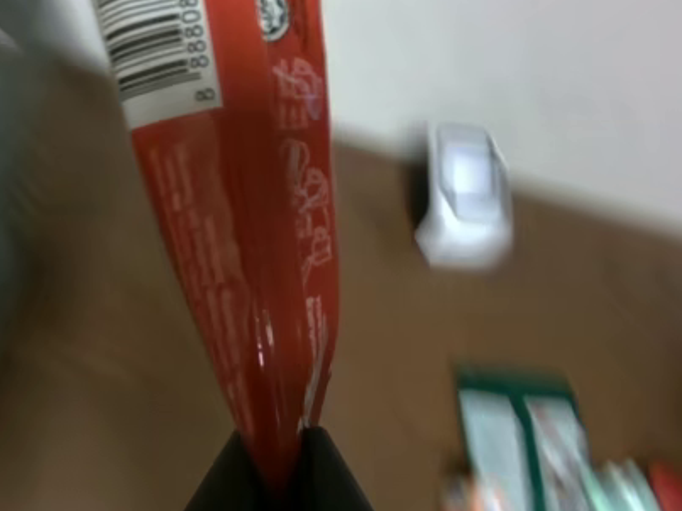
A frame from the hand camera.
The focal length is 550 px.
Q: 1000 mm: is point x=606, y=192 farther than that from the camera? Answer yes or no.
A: No.
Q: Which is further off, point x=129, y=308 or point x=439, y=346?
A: point x=439, y=346
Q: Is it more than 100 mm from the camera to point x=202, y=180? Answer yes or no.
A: No.
